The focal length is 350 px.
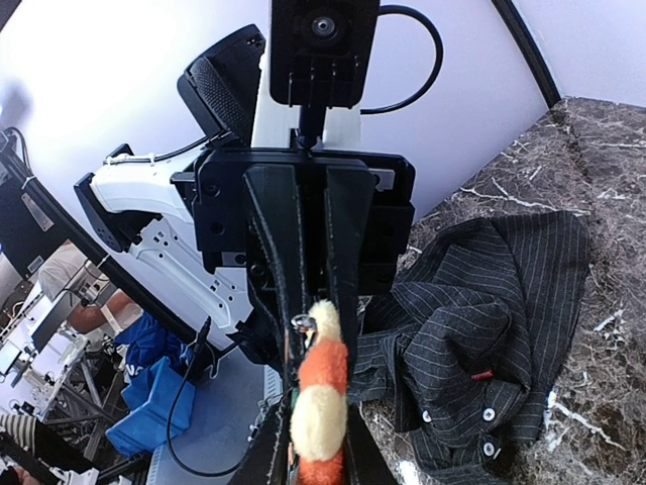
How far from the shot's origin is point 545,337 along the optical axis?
0.295 m

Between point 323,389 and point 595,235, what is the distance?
447 mm

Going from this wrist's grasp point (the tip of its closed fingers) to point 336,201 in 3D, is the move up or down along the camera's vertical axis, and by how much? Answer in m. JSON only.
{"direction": "up", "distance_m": 0.067}

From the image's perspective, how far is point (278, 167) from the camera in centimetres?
13.1

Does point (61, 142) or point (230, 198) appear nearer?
point (230, 198)

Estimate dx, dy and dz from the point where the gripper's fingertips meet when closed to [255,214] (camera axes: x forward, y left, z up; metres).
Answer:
(0.029, 0.021, 0.062)

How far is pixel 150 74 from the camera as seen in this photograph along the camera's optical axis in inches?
21.45

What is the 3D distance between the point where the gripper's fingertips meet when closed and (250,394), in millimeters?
570

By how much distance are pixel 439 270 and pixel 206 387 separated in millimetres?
593

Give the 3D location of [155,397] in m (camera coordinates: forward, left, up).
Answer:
(0.618, 0.327, -0.320)

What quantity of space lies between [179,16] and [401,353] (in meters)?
0.649

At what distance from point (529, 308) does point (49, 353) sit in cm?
407.3

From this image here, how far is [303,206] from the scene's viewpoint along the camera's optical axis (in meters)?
0.127

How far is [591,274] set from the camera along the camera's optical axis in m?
0.313

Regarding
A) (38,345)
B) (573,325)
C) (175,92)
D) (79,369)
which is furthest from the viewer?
(79,369)

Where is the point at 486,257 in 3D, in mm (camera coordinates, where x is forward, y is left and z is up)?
(409, -222, -18)

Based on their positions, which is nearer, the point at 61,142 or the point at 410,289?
the point at 410,289

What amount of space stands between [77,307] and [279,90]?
39.68 inches

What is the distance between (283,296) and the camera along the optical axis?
0.101 metres

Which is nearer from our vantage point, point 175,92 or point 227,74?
point 227,74

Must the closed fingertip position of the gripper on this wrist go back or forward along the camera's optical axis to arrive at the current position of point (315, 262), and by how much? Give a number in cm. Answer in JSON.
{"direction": "forward", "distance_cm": 2.3}

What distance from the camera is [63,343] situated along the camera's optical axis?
3127 millimetres

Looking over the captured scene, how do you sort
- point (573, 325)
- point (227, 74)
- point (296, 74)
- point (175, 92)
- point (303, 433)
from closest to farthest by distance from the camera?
point (303, 433), point (296, 74), point (227, 74), point (573, 325), point (175, 92)

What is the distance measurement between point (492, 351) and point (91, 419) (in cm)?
382.8

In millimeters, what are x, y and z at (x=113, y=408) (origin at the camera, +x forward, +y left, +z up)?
(2870, 2062, -1701)

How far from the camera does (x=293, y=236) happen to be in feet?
0.368

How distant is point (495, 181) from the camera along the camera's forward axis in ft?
1.869
